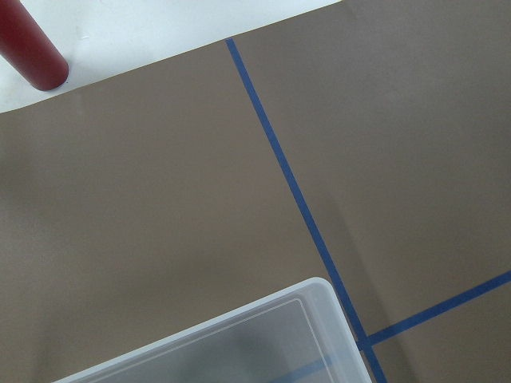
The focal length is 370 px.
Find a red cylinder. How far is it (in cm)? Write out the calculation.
Position in the image: (32, 48)
Edge pixels: (7, 61), (43, 33)
Span in pixels = sqrt((43 - 7)^2 + (61 - 33)^2) = 46 px
True span ≈ 6.1 cm
Distance from the camera = focal length * true span / span in pixels = 370 * 6.1 / 46 = 49.1 cm
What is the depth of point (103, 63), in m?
0.57
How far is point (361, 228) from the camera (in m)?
0.42
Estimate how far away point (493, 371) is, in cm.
38.5
